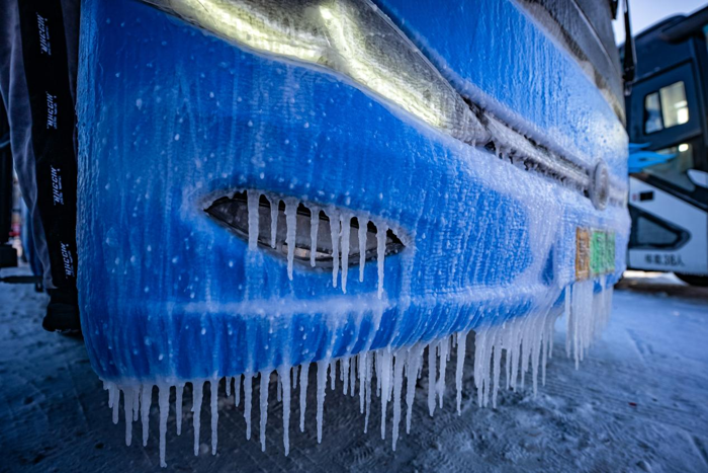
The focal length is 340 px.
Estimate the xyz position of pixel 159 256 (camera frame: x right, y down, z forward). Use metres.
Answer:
(-0.34, 0.04, 0.60)

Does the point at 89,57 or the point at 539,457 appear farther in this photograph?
the point at 539,457

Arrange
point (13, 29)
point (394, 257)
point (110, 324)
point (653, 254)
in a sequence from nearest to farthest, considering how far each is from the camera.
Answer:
point (110, 324) → point (394, 257) → point (13, 29) → point (653, 254)

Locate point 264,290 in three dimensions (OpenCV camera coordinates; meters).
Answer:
(-0.17, 0.10, 0.65)

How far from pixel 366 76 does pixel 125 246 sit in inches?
23.0

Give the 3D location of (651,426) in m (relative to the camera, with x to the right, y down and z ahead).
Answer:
(1.16, 0.74, 1.33)

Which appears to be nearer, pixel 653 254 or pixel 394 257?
pixel 394 257

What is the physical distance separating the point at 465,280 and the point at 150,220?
0.77 m

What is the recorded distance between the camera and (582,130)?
152cm

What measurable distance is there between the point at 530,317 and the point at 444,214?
724mm

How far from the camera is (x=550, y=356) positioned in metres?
2.04

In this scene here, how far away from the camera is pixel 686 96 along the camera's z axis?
4715 mm

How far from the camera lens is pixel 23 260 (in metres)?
5.80

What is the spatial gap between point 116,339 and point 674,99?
6.84m

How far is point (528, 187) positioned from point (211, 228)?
0.99 m

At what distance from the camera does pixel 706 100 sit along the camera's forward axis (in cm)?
460

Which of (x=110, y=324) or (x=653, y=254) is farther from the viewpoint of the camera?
(x=653, y=254)

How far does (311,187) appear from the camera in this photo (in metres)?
0.67

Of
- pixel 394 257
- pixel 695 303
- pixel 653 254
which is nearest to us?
pixel 394 257

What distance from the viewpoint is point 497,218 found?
3.29 feet

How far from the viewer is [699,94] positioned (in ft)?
15.2

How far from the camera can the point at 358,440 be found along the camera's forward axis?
1.18m

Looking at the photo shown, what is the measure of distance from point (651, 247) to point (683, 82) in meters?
2.31
